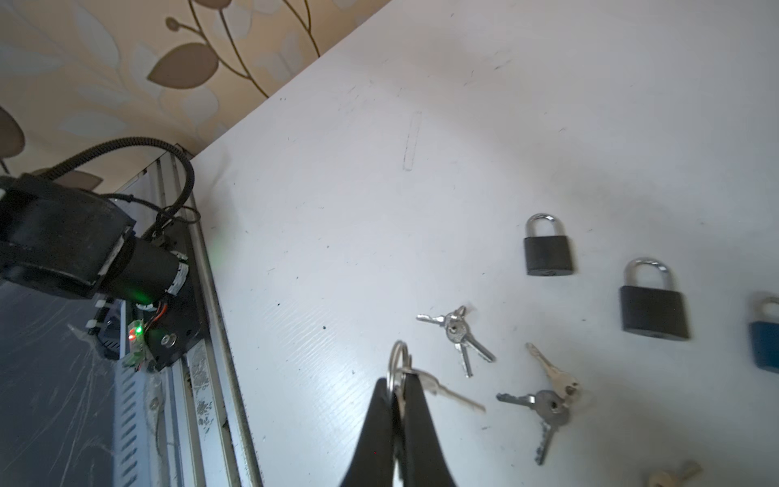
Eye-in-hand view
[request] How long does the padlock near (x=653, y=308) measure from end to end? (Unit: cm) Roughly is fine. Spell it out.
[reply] Six centimetres
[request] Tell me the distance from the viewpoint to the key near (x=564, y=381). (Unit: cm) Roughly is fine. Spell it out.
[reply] Eighteen centimetres
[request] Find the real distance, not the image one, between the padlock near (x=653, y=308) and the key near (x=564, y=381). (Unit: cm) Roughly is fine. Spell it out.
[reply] Seven centimetres
